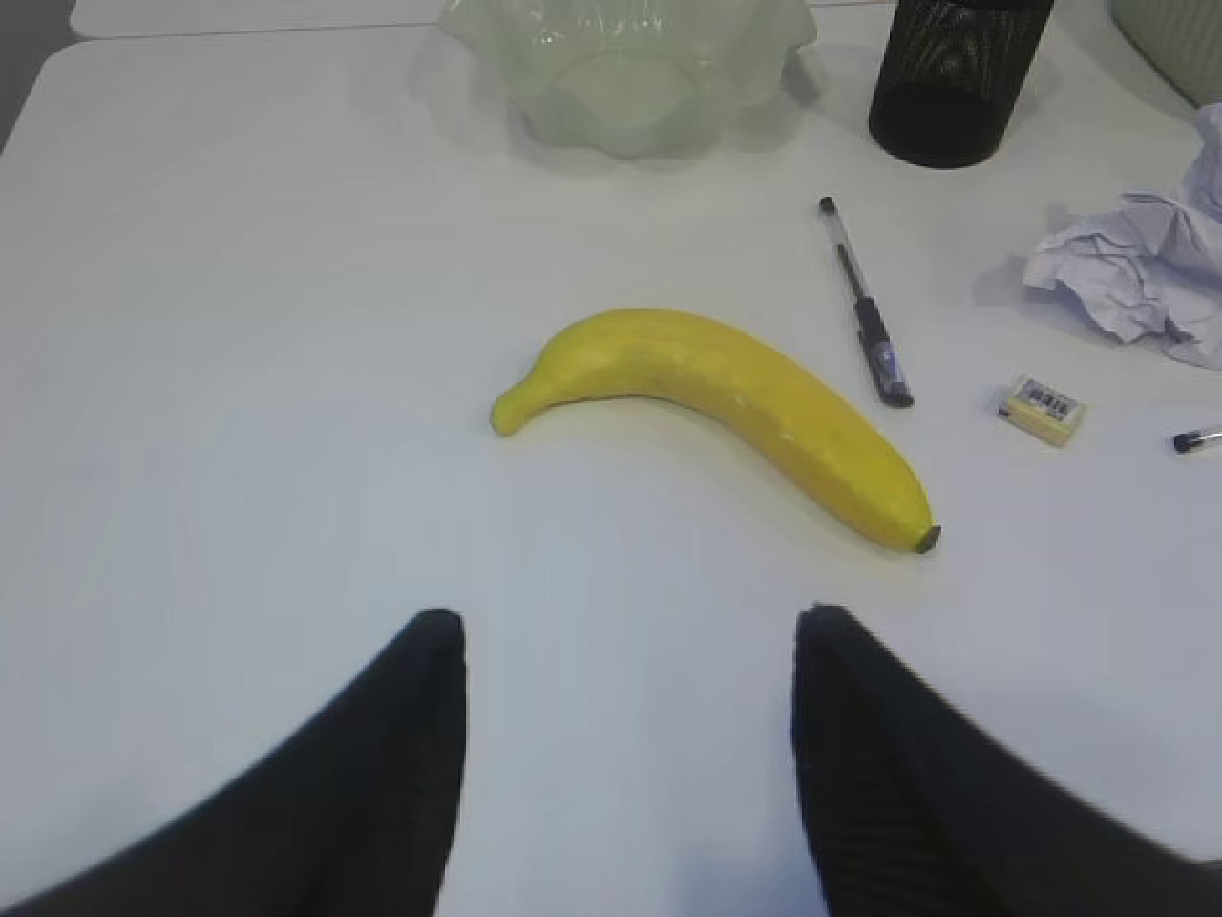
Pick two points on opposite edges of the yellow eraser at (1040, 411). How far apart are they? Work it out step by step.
Actual size ≈ 2.3 cm
Edges: (1029, 432), (1053, 389)
Size in the image = √((1053 − 1029)² + (432 − 389)²) = 49 px
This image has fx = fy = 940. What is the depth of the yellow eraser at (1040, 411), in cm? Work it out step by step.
Distance = focal length × actual size ÷ size in the image = 940 × 2.3 ÷ 49 = 44.1 cm
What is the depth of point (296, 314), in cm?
47.6
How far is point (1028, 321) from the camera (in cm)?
47.8
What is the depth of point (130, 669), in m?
0.358
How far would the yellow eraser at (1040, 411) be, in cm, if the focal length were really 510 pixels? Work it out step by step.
Distance = focal length × actual size ÷ size in the image = 510 × 2.3 ÷ 49 = 23.9 cm
